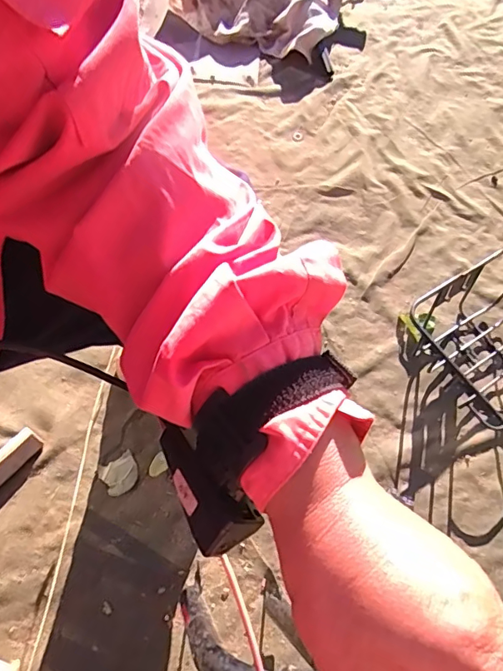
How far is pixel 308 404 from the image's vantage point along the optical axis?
21.6 centimetres

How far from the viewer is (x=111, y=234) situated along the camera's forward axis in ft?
0.757

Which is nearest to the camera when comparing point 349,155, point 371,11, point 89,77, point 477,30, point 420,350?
point 89,77

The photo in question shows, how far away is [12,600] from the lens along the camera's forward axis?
631mm

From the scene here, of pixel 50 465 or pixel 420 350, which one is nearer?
pixel 50 465

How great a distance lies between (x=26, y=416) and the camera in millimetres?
740

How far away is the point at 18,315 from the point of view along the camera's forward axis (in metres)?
0.333

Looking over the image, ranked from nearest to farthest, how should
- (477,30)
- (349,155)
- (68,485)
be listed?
(68,485), (349,155), (477,30)

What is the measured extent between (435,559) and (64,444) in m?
0.627

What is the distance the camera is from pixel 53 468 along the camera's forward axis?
706mm

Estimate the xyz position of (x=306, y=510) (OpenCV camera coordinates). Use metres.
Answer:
(0.024, 0.075, 0.207)

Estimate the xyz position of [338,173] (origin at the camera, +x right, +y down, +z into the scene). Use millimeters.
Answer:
(180, -331, 993)

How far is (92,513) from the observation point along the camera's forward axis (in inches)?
26.86

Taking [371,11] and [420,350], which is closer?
[420,350]

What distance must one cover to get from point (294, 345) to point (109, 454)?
0.573m

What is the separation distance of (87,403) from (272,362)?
1.978ft

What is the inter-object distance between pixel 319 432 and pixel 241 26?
1.263m

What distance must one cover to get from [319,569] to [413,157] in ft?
3.285

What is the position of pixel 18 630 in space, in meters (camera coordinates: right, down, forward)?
(-0.284, 0.362, 0.617)

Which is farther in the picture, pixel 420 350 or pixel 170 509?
pixel 420 350

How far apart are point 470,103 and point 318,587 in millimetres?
1166

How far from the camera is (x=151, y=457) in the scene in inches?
28.75

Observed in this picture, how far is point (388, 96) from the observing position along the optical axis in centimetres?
109.7
